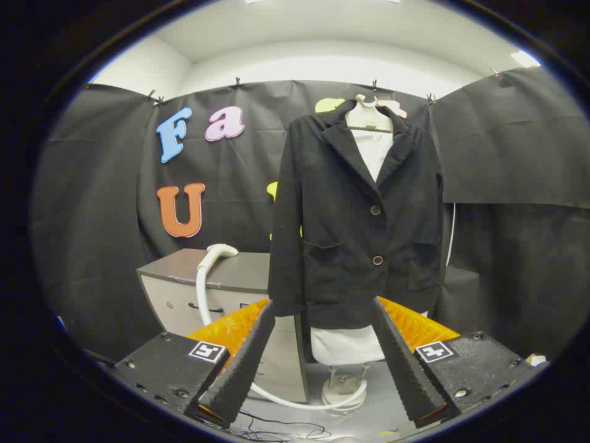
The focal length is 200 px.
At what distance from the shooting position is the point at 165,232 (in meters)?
0.923

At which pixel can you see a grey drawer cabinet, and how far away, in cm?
(173, 296), 45.1 cm

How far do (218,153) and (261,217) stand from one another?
440mm

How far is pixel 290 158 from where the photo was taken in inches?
17.72

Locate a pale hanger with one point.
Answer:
[375, 113]

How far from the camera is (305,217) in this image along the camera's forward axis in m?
0.434

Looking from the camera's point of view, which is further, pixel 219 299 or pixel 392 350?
pixel 219 299

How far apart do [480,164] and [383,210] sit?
667 millimetres

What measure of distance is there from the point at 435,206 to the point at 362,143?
26.0 cm

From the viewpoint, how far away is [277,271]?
1.419 feet

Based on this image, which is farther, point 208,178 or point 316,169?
point 208,178

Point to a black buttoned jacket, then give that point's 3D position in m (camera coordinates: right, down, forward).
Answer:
(351, 215), at (0.121, -0.016, 0.417)

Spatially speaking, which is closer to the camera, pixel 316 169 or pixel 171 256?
pixel 316 169

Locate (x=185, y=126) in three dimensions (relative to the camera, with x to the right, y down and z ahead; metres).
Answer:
(-0.662, -0.617, 0.881)

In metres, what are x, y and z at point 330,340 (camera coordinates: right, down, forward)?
(0.076, 0.342, 0.404)

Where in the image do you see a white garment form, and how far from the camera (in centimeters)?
(347, 344), 40.3 centimeters

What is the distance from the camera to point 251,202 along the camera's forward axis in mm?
912

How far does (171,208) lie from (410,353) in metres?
1.128

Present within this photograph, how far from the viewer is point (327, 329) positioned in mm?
401

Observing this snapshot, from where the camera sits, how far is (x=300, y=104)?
2.832 feet

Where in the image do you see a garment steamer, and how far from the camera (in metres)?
(219, 252), 0.599 metres

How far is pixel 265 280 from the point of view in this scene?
493mm
